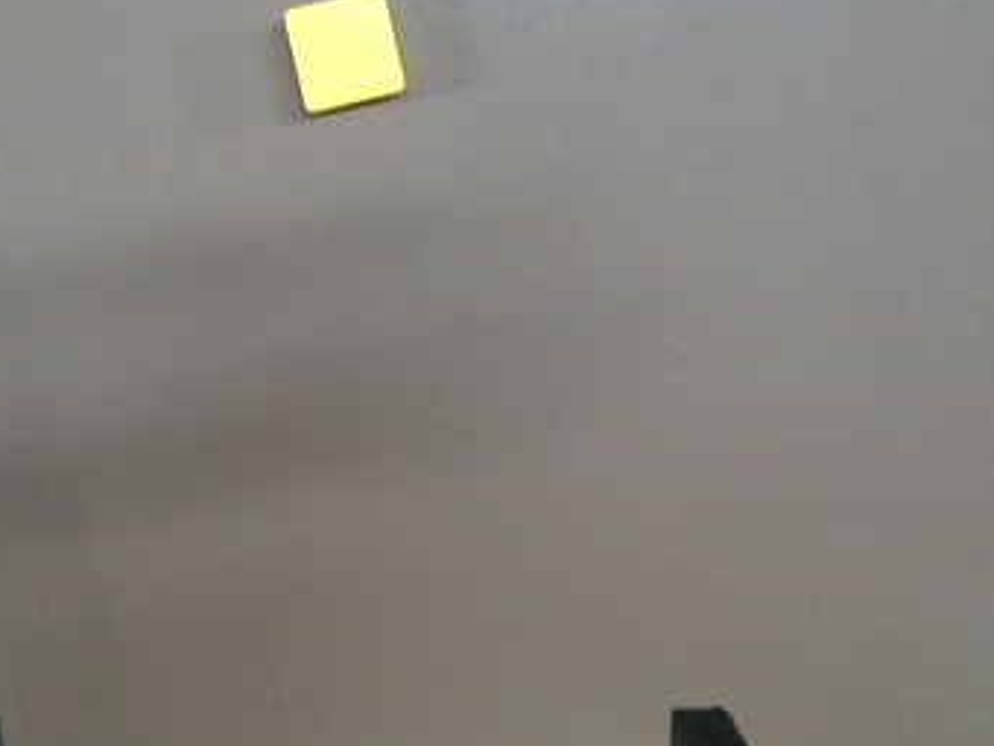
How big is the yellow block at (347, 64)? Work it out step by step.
Actual size ≈ 5.1 cm
Edge pixels: (333, 1), (357, 104)
Size in the image = √((357 - 333)² + (104 - 1)²) = 106 px
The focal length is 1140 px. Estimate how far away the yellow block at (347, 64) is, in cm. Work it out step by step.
Depth = focal length · actual size / size in the image = 1140 · 5.1 / 106 = 54.8 cm
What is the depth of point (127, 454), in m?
0.651
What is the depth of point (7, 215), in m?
0.619
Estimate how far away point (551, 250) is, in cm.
61.7
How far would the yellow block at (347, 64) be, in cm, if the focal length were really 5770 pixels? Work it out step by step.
Depth = focal length · actual size / size in the image = 5770 · 5.1 / 106 = 277.6 cm
